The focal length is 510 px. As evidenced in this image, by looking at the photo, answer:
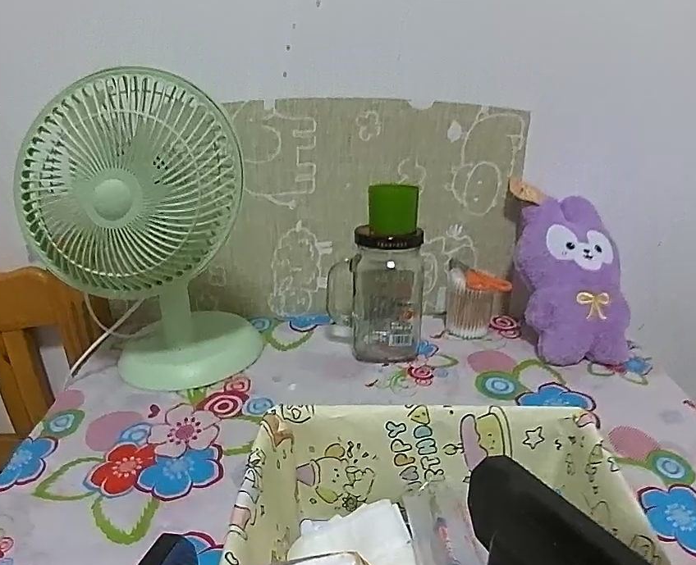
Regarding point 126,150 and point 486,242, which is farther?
point 486,242

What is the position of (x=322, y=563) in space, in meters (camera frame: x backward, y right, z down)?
(-0.159, -0.011, 0.099)

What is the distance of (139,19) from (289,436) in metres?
0.559

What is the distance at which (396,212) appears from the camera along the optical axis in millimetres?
507

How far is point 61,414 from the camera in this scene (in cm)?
45.6

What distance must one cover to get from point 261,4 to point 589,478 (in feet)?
1.967

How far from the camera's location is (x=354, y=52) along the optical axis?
0.575 meters

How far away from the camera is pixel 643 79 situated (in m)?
0.577

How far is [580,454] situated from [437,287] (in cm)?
42.3

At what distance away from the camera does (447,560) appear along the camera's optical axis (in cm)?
21.3

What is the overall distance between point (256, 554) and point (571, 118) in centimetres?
62.5

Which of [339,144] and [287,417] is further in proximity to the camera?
[339,144]

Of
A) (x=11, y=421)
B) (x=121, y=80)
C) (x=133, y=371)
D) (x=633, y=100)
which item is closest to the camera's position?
(x=121, y=80)

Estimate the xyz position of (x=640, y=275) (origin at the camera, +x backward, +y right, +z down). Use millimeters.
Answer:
(-669, 433, -29)

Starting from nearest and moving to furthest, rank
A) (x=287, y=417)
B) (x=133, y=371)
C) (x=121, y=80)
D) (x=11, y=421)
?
(x=287, y=417), (x=121, y=80), (x=133, y=371), (x=11, y=421)

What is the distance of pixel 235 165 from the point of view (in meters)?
0.424

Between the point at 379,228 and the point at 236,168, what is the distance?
0.161 m

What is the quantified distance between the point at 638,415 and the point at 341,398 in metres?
0.303

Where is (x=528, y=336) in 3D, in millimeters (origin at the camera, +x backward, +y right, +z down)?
(-609, 228, 63)

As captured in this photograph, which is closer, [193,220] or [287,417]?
[287,417]

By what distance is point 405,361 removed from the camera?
54.5cm

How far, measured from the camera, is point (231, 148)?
417 mm

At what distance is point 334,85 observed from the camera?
58.9 cm
